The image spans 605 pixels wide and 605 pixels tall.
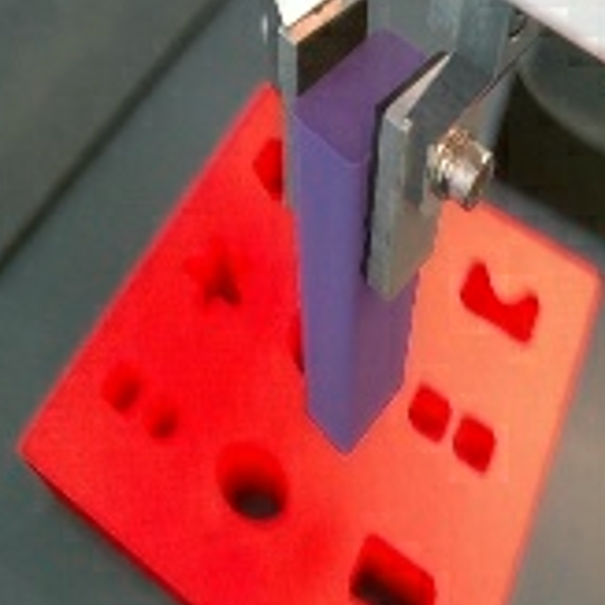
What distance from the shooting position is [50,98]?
1.336 ft

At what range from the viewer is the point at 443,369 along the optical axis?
30.3 centimetres

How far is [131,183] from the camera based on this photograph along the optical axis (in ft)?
1.379

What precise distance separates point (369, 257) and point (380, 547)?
0.533 ft

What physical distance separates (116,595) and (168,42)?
323 millimetres

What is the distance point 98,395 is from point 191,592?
0.298ft

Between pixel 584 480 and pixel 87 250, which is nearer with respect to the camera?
pixel 584 480

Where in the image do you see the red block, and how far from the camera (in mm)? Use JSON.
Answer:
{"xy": [287, 495], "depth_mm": 285}

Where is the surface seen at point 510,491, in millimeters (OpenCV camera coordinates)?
(101, 69, 276)

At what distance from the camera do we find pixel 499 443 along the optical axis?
0.286m

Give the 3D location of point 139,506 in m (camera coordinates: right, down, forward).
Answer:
(-0.077, 0.073, 0.274)

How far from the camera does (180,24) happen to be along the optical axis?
1.592ft

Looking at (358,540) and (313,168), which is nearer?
(313,168)

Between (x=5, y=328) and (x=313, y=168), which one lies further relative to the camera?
(x=5, y=328)

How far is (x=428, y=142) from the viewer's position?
0.113 metres

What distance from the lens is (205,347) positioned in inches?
12.16

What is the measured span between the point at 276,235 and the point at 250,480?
0.345 feet

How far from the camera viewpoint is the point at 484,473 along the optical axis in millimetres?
280
